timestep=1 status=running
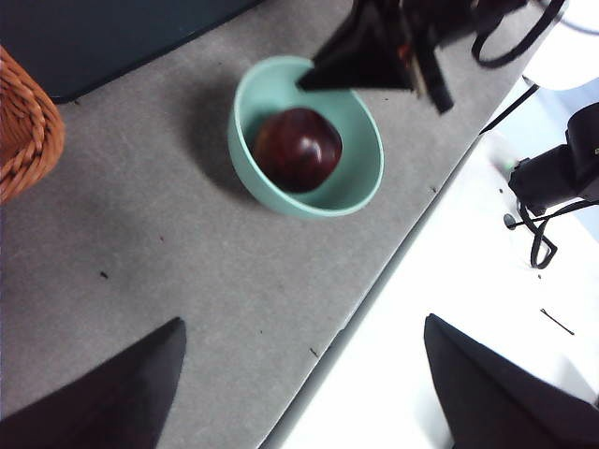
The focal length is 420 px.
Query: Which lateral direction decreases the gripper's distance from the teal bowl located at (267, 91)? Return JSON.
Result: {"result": "left"}
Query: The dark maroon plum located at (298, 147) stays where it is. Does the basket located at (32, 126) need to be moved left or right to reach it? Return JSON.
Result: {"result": "right"}
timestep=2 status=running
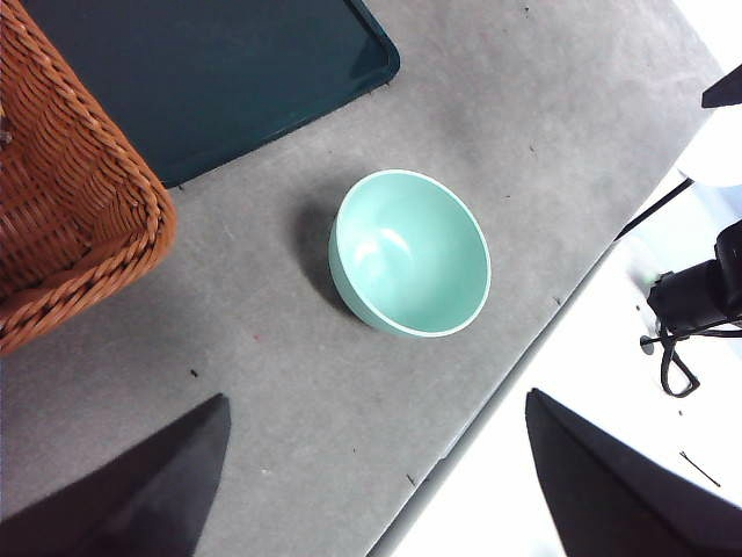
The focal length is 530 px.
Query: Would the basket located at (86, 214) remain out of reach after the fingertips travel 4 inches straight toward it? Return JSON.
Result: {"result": true}
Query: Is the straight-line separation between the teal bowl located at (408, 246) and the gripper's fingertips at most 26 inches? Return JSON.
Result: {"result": true}
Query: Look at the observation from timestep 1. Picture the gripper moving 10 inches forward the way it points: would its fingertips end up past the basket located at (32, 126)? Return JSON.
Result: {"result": true}
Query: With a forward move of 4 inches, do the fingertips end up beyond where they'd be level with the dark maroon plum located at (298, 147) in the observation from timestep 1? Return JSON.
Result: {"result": false}
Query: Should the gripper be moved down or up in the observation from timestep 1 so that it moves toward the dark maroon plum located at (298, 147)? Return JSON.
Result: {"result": "up"}
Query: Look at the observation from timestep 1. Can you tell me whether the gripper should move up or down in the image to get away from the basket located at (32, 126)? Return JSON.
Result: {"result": "down"}
